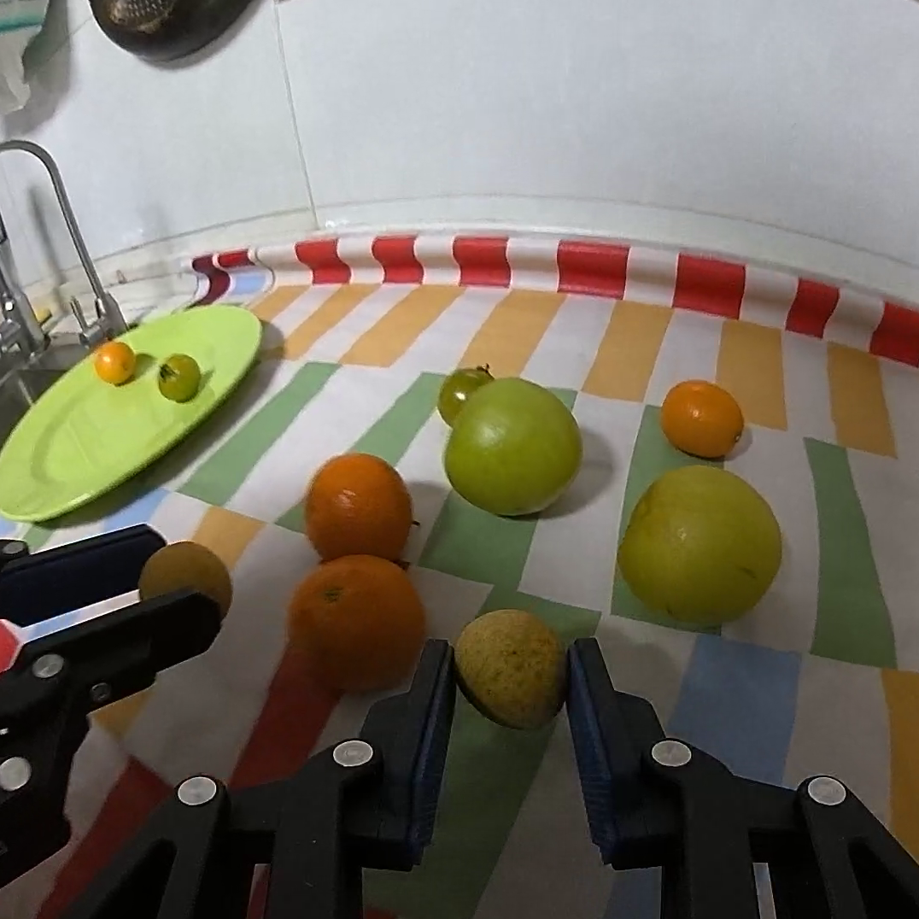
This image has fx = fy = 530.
After the wrist spins the camera 180 degrees about its viewing axis, where does the striped cloth at column 886, row 523 appear, left or right?
[1] left [2] right
Answer: [1] left
To blur out the part of the striped cloth at column 886, row 523 for privacy, which half of the image can stay sharp, left or right?
[1] right [2] left
Answer: [2] left
